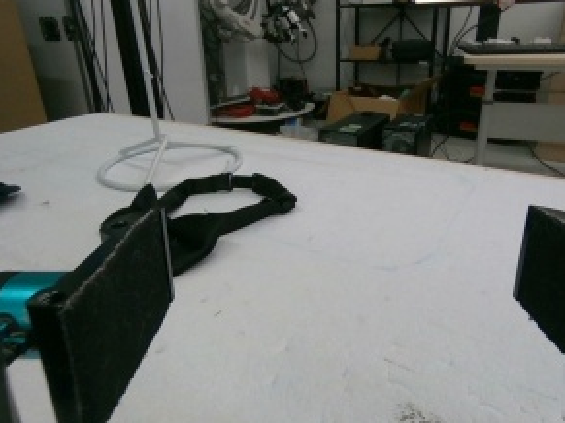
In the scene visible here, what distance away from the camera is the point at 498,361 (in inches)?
6.82

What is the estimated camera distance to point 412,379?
16.8 cm

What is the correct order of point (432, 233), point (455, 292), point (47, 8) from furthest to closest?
point (47, 8)
point (432, 233)
point (455, 292)

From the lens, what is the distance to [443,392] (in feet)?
0.528

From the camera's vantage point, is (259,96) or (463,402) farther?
(259,96)

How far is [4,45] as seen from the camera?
1.822 meters

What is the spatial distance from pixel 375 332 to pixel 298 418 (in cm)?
5.7

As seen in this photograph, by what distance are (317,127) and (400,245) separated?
2964 mm

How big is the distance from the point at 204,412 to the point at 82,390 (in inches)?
4.30

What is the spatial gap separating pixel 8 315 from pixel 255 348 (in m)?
0.134

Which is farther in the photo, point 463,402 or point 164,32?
point 164,32

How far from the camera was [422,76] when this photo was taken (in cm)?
300.4

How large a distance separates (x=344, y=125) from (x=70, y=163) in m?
1.414

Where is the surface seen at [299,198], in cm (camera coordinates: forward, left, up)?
(33.9, -1.4, 1.0)

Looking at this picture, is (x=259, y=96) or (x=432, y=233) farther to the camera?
(x=259, y=96)

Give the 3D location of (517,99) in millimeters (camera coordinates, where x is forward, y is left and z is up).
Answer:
(2331, -1333, 634)

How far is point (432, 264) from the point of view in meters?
0.242

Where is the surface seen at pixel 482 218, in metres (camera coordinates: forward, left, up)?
(0.292, -0.142, -0.005)

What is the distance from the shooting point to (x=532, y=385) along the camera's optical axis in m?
0.161

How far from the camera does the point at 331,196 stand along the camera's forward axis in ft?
1.111

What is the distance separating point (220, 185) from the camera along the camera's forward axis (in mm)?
351

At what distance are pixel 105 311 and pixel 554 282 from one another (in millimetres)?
89

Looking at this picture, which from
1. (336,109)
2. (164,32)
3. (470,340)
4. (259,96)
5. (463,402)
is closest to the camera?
(463,402)
